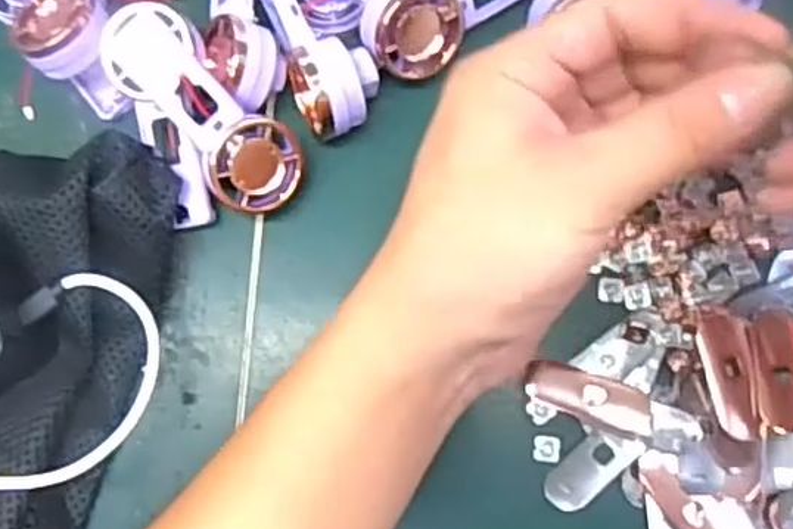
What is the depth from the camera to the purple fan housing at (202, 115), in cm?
35.9
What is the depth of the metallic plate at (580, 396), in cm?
35.7
